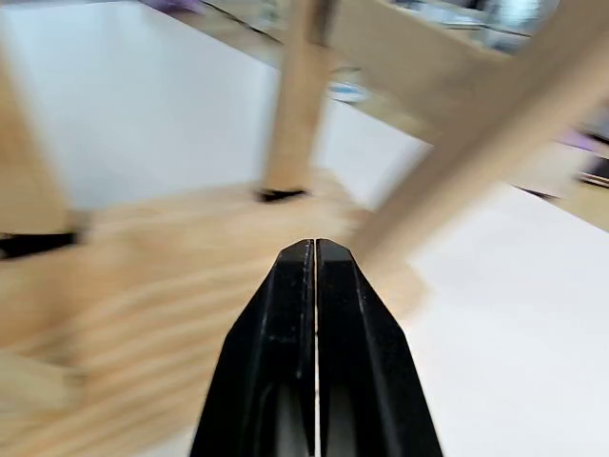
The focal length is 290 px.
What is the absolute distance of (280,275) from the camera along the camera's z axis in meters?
0.072

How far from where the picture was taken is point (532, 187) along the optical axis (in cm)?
32.1

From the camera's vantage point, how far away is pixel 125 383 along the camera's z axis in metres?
0.130

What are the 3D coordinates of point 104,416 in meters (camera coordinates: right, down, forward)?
(-0.087, 0.075, 0.120)

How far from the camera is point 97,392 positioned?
0.415 feet

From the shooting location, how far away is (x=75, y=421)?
0.390 feet

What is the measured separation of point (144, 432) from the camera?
0.117m

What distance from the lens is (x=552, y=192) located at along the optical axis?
319 mm

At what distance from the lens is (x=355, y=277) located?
0.240ft

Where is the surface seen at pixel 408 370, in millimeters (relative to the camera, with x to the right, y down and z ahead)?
(19, 27, 58)

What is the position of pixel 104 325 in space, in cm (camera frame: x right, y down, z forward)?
(-10.3, 4.4, 14.3)

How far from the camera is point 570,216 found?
286 mm
